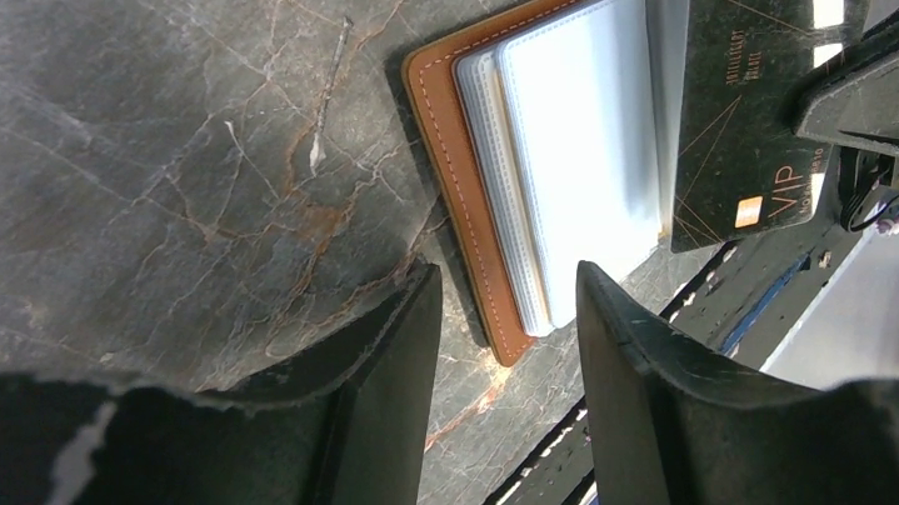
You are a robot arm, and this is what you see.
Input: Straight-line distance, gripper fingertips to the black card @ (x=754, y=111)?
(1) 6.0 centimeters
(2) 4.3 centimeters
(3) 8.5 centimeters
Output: (3) 8.5 centimeters
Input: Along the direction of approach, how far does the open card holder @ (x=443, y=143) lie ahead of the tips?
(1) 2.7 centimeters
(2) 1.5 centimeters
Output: (2) 1.5 centimeters
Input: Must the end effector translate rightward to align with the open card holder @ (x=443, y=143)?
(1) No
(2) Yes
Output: (1) No
